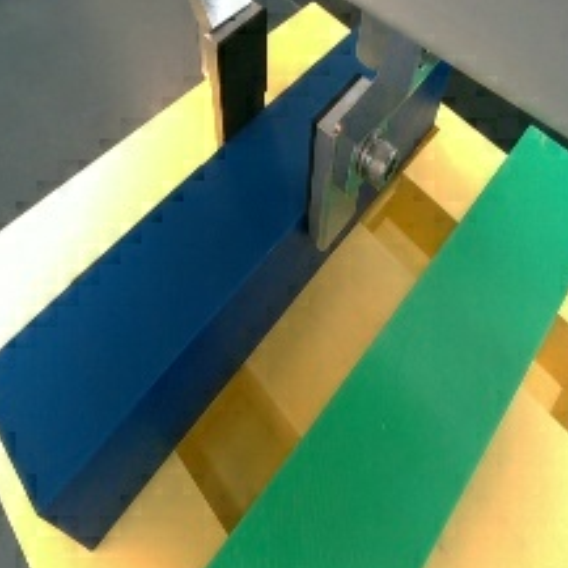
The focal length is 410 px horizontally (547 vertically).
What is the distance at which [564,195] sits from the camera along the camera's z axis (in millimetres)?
158

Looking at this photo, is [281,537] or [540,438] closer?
[281,537]

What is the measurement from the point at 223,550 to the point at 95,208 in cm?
11.9

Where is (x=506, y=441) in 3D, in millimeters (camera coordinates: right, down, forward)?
(77, 41, 146)

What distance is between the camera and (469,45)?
62mm

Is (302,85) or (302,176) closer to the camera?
(302,176)

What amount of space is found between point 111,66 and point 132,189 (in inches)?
5.91

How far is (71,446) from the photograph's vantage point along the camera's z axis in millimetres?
96

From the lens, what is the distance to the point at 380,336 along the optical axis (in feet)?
0.419

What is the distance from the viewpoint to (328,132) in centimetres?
10.6

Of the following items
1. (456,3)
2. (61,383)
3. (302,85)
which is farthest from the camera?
(302,85)

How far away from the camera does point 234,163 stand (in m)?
0.139

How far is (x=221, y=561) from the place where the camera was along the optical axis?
10.0cm

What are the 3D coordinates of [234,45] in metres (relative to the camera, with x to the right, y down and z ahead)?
(-0.016, -0.057, 0.126)

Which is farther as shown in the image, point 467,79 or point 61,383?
point 467,79

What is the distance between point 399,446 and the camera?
115 millimetres

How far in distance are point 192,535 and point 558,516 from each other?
0.117 m

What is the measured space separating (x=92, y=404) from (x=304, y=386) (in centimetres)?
7.3

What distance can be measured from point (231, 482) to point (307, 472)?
56 mm

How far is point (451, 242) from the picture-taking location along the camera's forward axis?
14.5 cm

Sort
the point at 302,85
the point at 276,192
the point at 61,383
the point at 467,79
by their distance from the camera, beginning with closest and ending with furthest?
1. the point at 61,383
2. the point at 276,192
3. the point at 302,85
4. the point at 467,79

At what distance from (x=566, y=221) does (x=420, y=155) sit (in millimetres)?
66

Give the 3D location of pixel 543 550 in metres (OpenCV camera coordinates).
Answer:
(0.081, 0.062, 0.134)
